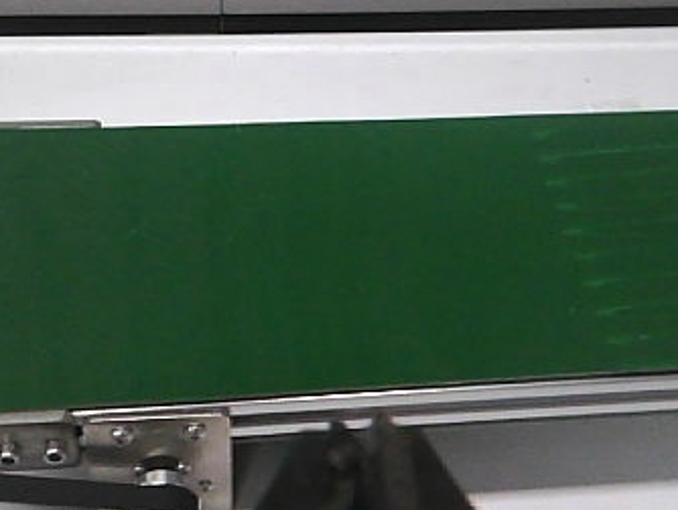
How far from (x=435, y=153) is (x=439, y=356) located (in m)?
0.11

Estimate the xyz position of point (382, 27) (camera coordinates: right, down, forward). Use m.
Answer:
(0.027, -0.142, 0.623)

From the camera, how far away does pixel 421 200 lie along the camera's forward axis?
0.41 m

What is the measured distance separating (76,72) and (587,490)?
1.200 feet

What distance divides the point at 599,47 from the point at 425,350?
0.34m

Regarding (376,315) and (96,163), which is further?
(96,163)

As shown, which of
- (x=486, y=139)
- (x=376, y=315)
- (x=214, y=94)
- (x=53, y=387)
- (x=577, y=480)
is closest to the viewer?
(x=53, y=387)

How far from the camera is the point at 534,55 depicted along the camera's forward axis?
609 millimetres

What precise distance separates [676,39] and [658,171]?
0.768ft

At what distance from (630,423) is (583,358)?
8.4 centimetres

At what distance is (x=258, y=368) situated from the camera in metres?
0.35

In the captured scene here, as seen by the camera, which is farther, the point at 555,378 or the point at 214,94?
the point at 214,94

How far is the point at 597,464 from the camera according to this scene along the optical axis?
0.41 metres

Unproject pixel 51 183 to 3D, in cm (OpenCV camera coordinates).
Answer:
(-11.7, -2.9, 41.1)

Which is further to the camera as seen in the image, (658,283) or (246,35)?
(246,35)

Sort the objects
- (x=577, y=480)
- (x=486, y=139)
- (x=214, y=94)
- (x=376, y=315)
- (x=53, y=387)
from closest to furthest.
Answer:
(x=53, y=387), (x=376, y=315), (x=577, y=480), (x=486, y=139), (x=214, y=94)

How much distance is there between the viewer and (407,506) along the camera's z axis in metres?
0.09

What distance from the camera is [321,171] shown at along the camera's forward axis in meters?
0.42

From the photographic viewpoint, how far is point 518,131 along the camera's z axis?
446 mm

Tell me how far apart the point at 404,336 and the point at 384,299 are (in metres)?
0.02

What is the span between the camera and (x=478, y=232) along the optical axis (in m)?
0.40

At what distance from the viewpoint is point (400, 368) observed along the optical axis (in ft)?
1.15

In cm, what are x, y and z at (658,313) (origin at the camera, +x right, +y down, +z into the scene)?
(12.0, 2.2, 37.3)
